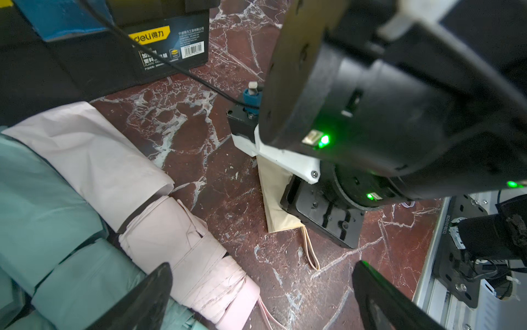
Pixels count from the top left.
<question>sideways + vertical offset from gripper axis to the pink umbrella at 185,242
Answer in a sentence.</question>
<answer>Go 3.3 in to the left and 2.8 in down.</answer>
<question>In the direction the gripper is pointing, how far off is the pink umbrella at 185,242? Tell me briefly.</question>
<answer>About 3.1 in, forward only.</answer>
